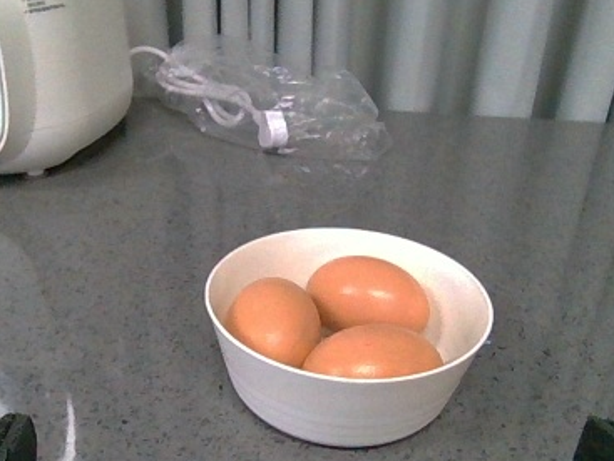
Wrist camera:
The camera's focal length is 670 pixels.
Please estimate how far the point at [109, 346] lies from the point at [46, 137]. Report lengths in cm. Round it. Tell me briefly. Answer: Straight-line distance, the point at [109, 346] to the point at [46, 137]: 21 cm.
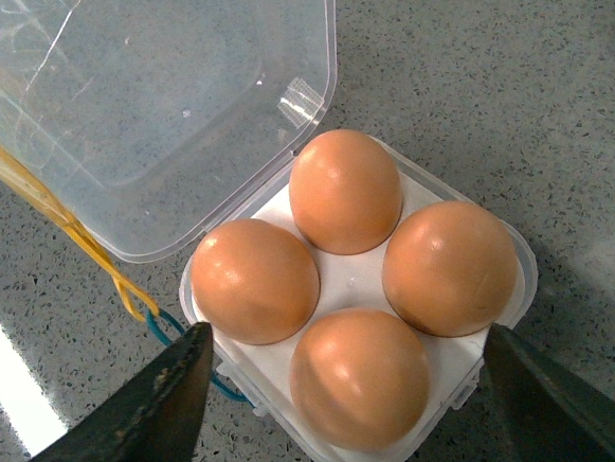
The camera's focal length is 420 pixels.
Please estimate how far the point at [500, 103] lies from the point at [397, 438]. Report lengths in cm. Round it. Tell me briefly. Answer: Straight-line distance, the point at [500, 103] to the point at [397, 438]: 18 cm.
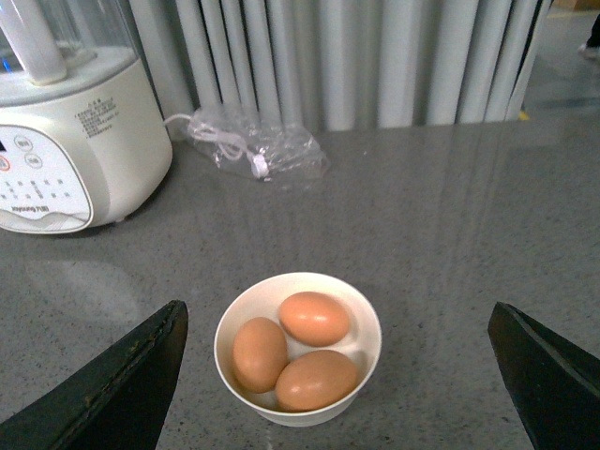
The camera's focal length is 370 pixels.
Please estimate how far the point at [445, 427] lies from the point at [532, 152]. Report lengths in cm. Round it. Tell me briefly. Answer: Straight-line distance, the point at [445, 427] to the point at [532, 152]: 43 cm.
